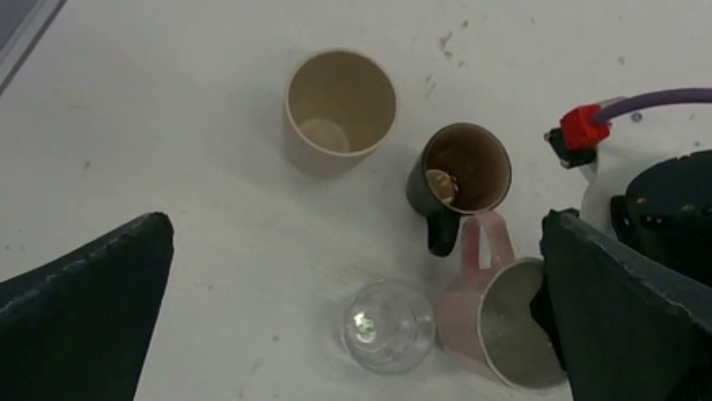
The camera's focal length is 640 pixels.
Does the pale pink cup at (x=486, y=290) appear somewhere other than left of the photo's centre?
yes
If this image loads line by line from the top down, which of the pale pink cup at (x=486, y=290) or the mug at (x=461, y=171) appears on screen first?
the mug
